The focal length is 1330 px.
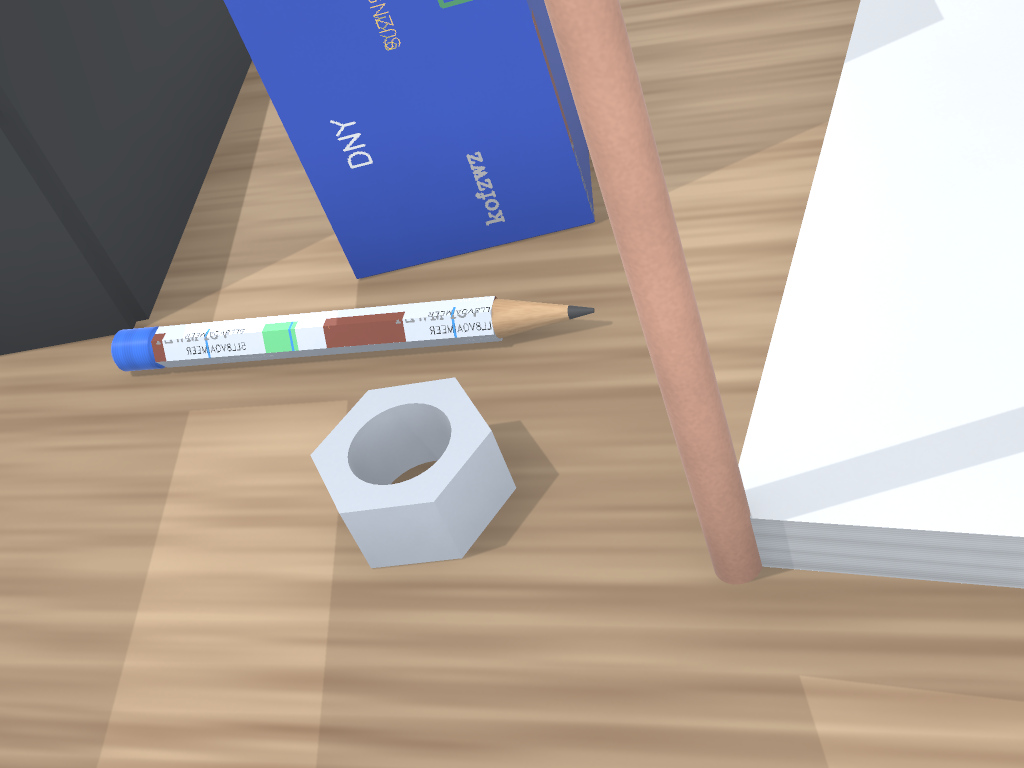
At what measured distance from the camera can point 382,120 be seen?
293 millimetres

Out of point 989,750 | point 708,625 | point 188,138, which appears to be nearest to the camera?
point 989,750

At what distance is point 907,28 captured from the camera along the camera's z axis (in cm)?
31.0

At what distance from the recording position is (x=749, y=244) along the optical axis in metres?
0.292

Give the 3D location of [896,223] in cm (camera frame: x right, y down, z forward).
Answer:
(7.6, -3.2, 26.3)

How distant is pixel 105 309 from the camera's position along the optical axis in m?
0.331

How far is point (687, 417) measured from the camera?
20.1cm

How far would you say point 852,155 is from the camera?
0.282 metres

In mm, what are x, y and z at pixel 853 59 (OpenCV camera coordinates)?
(79, -75, 307)

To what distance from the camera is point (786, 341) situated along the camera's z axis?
248mm

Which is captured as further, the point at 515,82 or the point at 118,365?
the point at 118,365

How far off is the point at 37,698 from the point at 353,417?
0.081 m

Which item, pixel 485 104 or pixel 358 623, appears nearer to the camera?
pixel 358 623

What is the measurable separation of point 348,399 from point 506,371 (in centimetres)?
3.6

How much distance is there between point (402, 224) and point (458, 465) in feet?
0.287

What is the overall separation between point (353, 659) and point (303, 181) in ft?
0.542

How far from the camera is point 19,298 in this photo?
1.085ft
